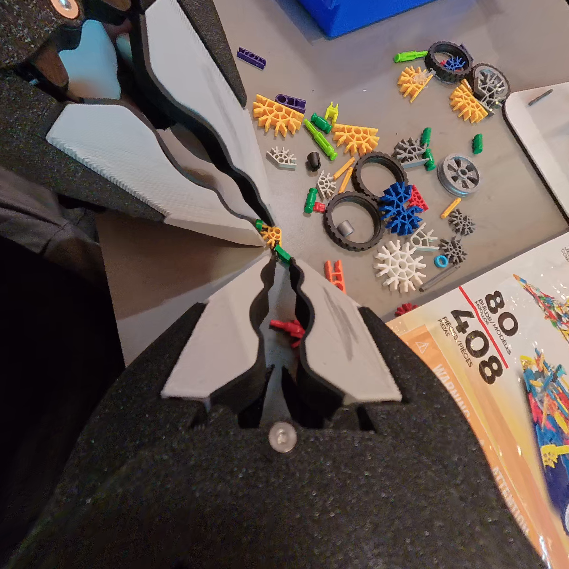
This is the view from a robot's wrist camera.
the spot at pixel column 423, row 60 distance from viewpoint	23.0 centimeters
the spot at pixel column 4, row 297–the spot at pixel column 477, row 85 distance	38.3 centimeters
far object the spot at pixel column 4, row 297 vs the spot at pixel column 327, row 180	the spot at pixel column 327, row 180
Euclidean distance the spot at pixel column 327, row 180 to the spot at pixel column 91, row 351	17.9 centimeters
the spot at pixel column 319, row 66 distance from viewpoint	20.2 centimeters
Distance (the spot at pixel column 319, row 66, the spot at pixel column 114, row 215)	20.3 centimeters
